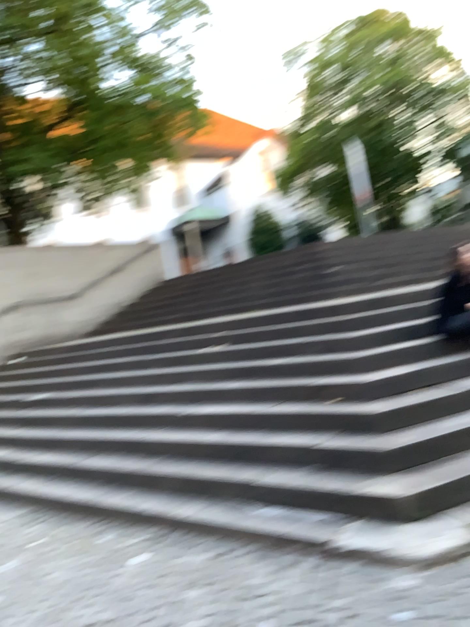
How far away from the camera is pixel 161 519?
3643 mm

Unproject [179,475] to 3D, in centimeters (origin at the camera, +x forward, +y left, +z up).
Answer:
(414, 43, -132)

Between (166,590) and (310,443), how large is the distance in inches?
53.7

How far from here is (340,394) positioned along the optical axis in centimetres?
413

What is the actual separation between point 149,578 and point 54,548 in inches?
40.0

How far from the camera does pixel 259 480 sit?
142 inches

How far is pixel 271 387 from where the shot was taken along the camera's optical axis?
4594 mm

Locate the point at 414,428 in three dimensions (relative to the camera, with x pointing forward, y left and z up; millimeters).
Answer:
(3451, -1178, -798)

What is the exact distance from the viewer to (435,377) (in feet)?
13.3

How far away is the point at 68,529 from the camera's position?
12.7 ft

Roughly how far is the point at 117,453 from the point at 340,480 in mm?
2277

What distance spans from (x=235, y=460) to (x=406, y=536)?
1.51 metres

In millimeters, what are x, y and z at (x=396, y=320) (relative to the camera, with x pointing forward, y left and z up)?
(4949, -1528, -133)

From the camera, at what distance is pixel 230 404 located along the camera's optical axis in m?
4.61

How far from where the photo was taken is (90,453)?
4.87m

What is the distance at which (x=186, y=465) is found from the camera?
13.8ft

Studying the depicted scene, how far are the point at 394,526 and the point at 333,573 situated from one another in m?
0.45
